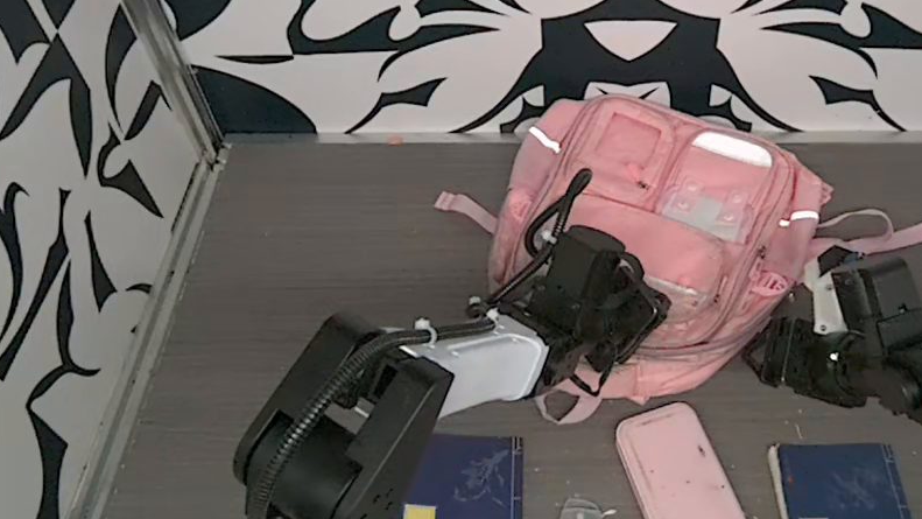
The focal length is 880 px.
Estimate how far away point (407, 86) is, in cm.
121.2
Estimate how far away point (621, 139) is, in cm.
118.6
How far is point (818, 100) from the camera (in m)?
1.248
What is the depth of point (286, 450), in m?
0.473
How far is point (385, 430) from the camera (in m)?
0.533
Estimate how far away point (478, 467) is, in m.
0.919
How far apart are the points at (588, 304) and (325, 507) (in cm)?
33.1
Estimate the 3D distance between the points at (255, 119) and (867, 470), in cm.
93.2
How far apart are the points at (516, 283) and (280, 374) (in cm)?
28.5
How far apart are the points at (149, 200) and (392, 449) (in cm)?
78.4
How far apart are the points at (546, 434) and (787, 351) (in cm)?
28.4
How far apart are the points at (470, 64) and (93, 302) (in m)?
0.539
